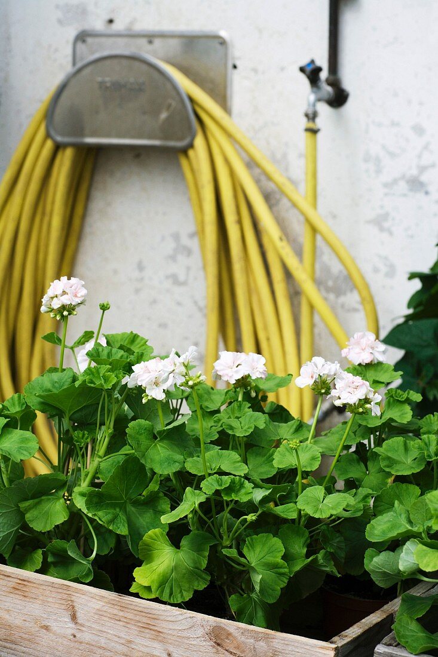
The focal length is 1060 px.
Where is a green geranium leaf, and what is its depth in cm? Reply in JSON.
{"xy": [128, 503], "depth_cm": 123.4}
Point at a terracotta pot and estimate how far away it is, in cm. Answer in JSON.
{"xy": [345, 610], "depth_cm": 127.5}
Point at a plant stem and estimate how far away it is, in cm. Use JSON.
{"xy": [203, 454], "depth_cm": 119.7}
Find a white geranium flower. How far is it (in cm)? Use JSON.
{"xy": [354, 393], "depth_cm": 121.5}
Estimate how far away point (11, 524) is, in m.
1.258
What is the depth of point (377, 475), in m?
1.283
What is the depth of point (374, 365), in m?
1.348
